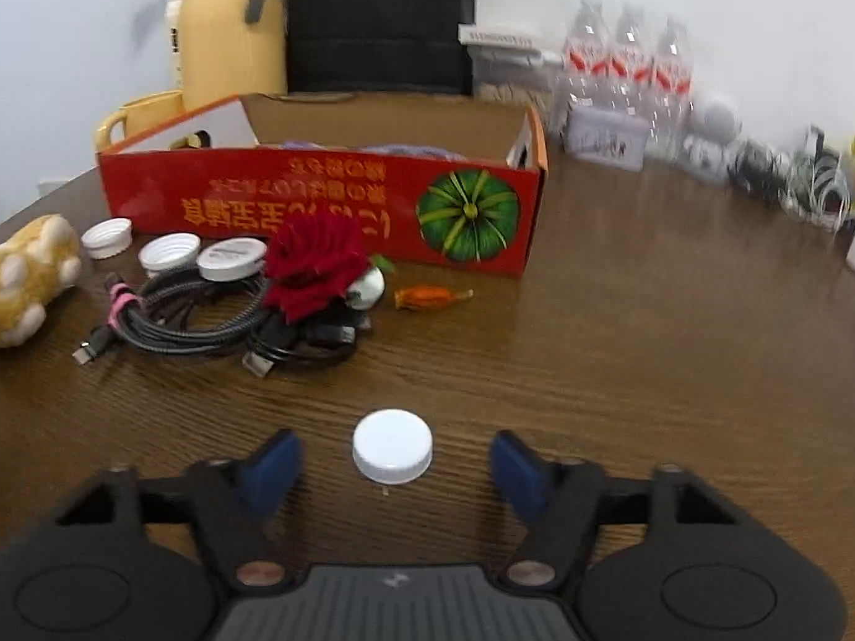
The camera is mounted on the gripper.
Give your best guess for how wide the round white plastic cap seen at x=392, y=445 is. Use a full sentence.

The true width of the round white plastic cap seen at x=392, y=445 is 1.2in.

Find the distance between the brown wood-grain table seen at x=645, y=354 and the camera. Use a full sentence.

The z-distance from the camera to the brown wood-grain table seen at x=645, y=354 is 8.7in.

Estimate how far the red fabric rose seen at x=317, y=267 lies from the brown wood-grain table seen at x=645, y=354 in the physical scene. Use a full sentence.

The Euclidean distance from the brown wood-grain table seen at x=645, y=354 to the red fabric rose seen at x=317, y=267 measures 6.9in.

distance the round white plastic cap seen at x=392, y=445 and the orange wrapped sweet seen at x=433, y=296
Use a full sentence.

The 3D distance between the round white plastic cap seen at x=392, y=445 and the orange wrapped sweet seen at x=433, y=296 comes to 3.9in.

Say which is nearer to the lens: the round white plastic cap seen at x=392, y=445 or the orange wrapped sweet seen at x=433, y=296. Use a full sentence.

Between the round white plastic cap seen at x=392, y=445 and the orange wrapped sweet seen at x=433, y=296, the one that comes first in depth is the round white plastic cap.

